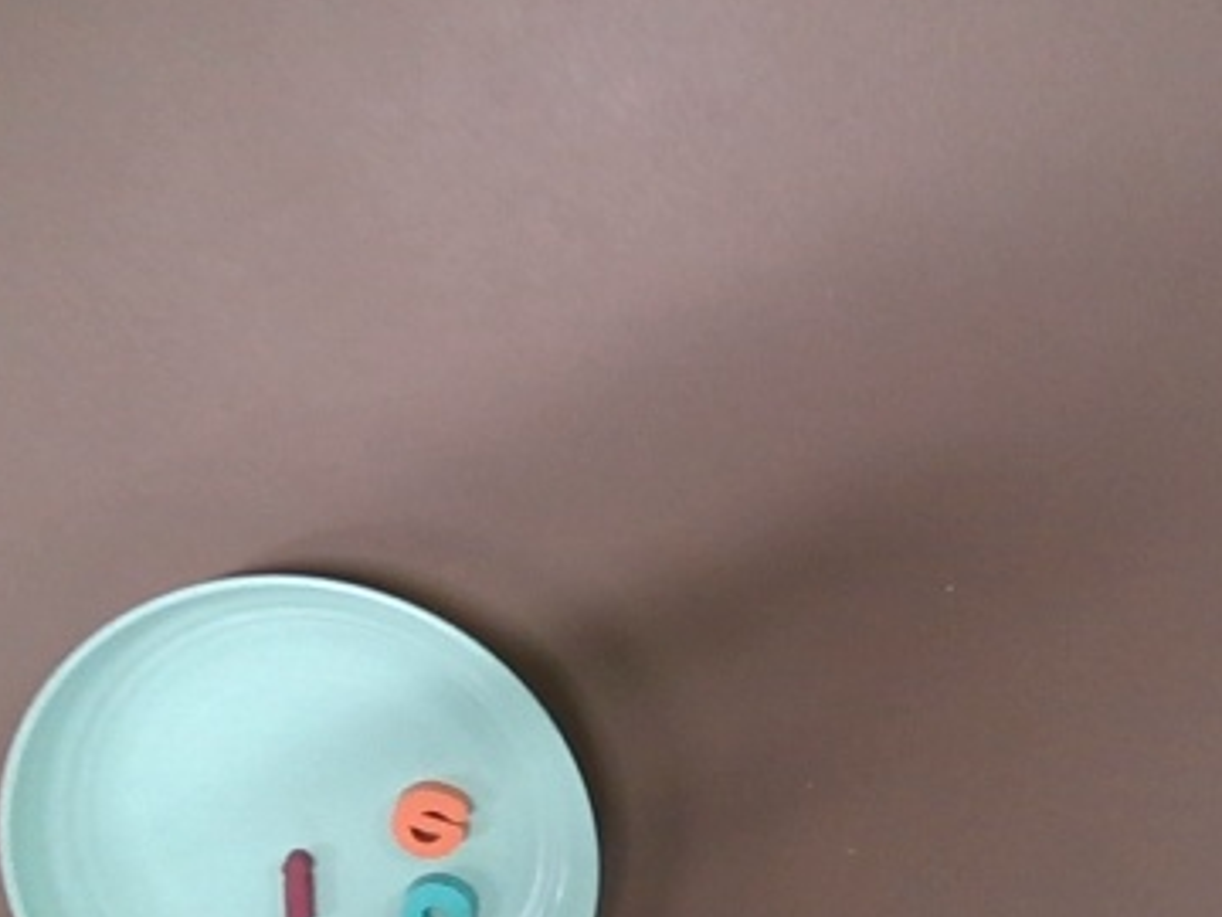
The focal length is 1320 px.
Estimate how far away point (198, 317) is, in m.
0.409
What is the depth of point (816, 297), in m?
0.404
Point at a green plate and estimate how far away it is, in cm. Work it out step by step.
Pixel: (246, 721)
Edges: (1, 849), (595, 849)
Span in pixels = 595 − 1 = 594 px
True span ≈ 19.6 cm
Distance from the camera = focal length × true span ÷ span in pixels = 1320 × 19.6 ÷ 594 = 43.6 cm
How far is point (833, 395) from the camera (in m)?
0.412
